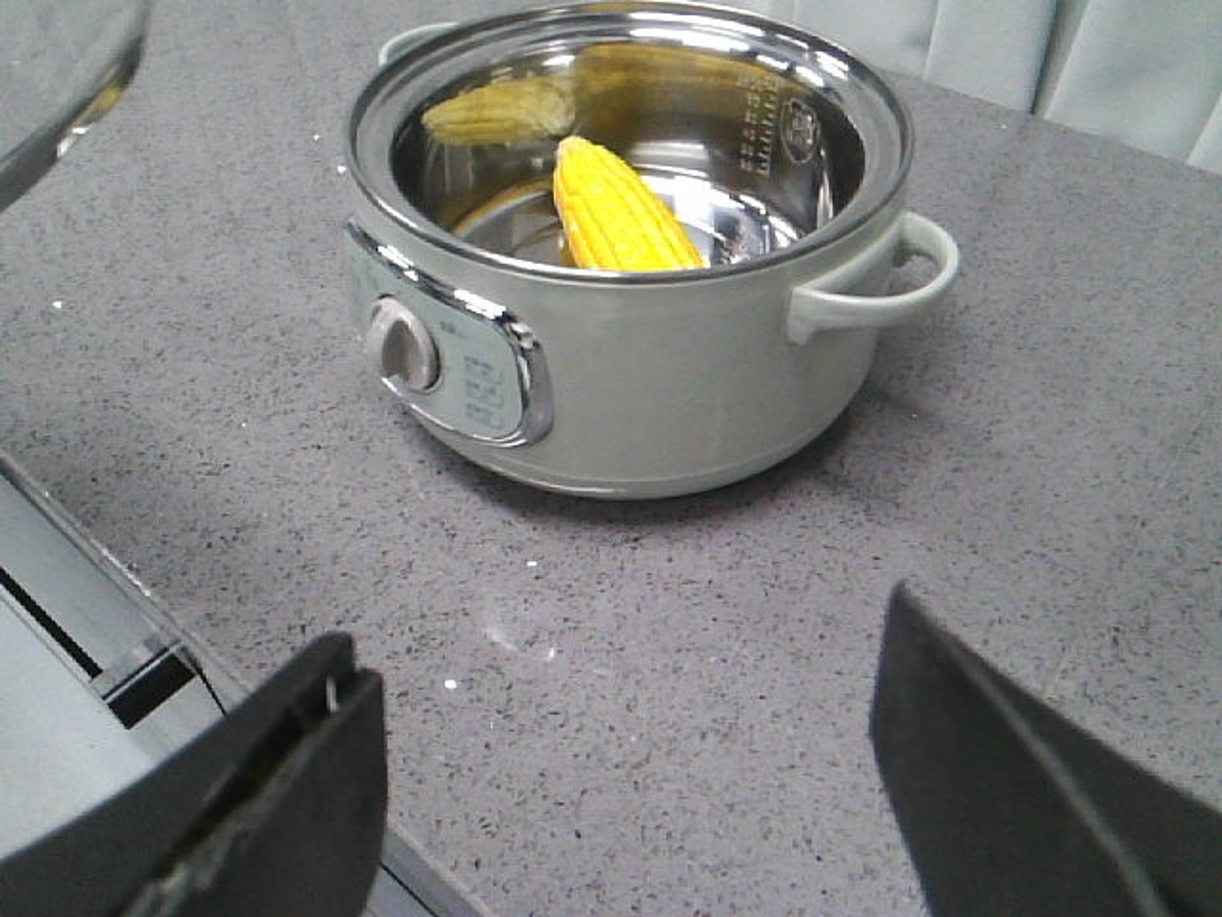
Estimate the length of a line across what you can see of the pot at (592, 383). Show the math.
Real size: about 23.7 cm
Edge pixels: (346, 250), (955, 250)
Apparent size = 955 - 346 = 609 px
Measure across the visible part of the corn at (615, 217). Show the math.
Real size: about 4.7 cm
Edge pixels: (573, 254), (648, 189)
Apparent size = sqrt((648 - 573)^2 + (254 - 189)^2) = 99 px
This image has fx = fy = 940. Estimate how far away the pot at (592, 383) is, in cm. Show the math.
Depth = focal length * real size / apparent size = 940 * 23.7 / 609 = 36.6 cm
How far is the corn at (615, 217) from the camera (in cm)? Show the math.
Depth = focal length * real size / apparent size = 940 * 4.7 / 99 = 44.6 cm
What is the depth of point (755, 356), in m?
0.353
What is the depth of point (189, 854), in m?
0.070
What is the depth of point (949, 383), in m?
0.484
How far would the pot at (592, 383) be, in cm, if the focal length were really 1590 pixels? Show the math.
Depth = focal length * real size / apparent size = 1590 * 23.7 / 609 = 61.9 cm
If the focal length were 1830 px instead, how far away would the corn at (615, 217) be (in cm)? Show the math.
Depth = focal length * real size / apparent size = 1830 * 4.7 / 99 = 86.9 cm
